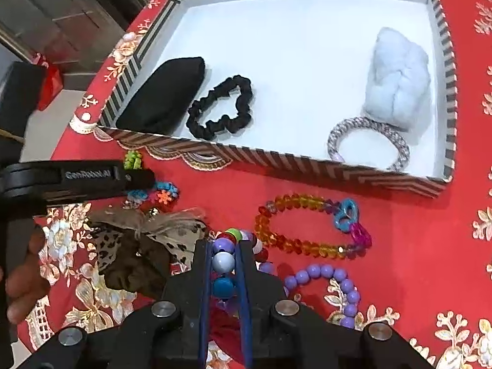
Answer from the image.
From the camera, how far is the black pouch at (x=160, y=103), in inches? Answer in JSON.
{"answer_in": 10.8}
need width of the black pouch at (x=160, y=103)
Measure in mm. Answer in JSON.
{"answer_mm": 50}
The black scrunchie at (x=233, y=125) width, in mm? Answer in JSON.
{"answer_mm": 67}
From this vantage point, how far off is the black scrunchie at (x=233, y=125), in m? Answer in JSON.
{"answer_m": 0.260}
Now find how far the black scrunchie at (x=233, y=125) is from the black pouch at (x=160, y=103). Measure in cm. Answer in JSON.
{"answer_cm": 7.3}
